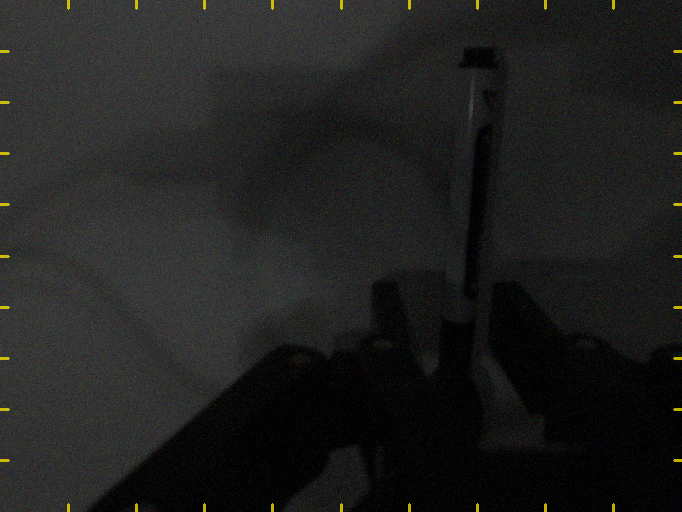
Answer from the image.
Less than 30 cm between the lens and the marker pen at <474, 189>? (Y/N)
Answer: Y
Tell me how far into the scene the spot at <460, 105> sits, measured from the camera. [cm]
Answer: approximately 15 cm
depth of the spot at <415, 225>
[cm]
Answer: approximately 16 cm
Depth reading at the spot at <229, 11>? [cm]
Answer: approximately 15 cm
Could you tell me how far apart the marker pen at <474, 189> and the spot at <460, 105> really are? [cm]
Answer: approximately 2 cm
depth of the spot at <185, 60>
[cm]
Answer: approximately 15 cm
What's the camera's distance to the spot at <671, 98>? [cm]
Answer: approximately 15 cm
